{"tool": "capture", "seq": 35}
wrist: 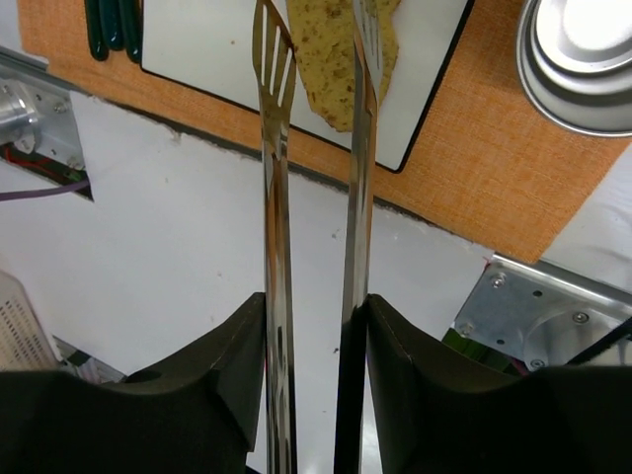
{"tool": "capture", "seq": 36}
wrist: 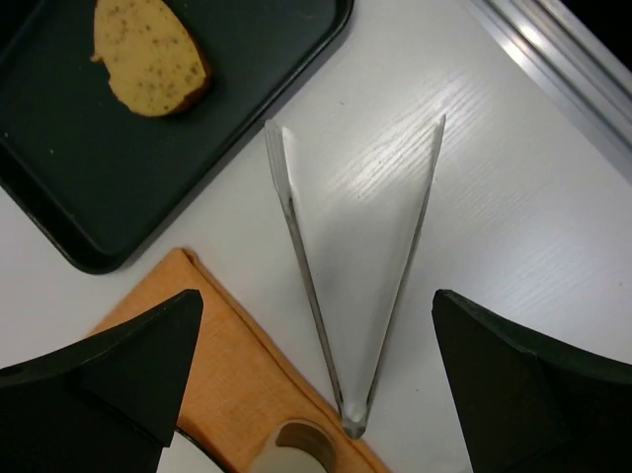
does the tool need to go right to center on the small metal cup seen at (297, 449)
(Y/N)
N.

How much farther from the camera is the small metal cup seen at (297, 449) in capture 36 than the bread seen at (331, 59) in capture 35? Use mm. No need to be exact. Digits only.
84

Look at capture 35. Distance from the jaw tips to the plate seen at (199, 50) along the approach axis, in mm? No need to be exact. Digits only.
205

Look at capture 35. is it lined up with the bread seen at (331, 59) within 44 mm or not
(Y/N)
Y.

